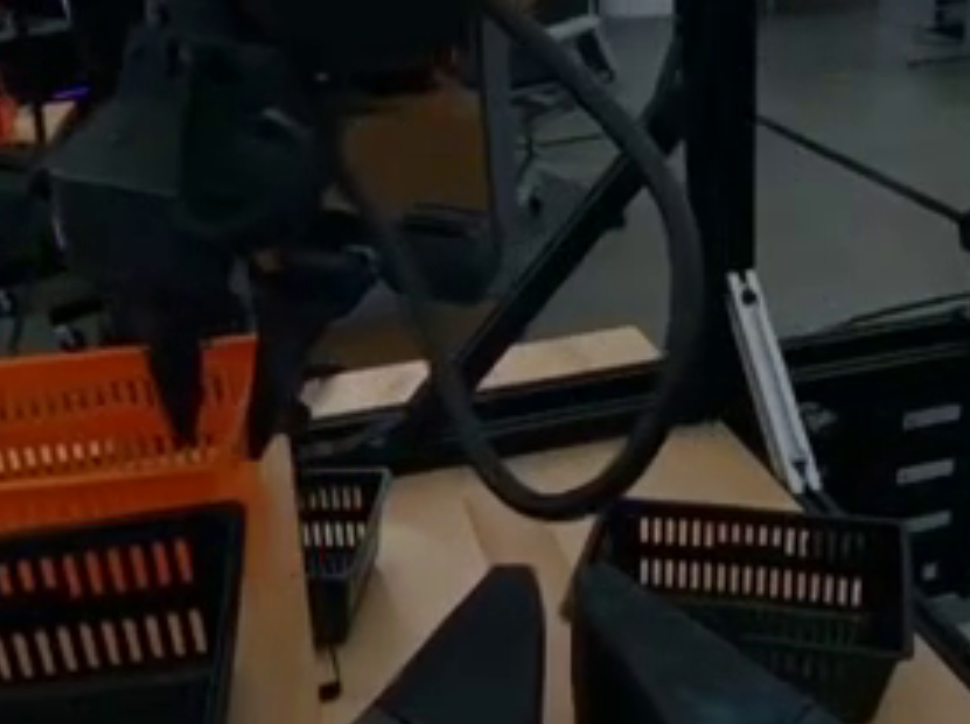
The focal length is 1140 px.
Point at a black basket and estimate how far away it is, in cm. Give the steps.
Location: (789, 578)
Opposite edges: (680, 504), (909, 647)
Size in pixels = √((909 - 680)² + (647 - 504)²) = 270 px
Real size ≈ 14.0 cm
Distance from the camera = focal length · real size / size in pixels = 1140 · 14.0 / 270 = 59.1 cm
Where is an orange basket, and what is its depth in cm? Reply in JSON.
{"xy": [5, 449], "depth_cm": 47.1}
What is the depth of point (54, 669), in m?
0.36
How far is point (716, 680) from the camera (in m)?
0.08
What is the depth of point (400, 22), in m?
0.29
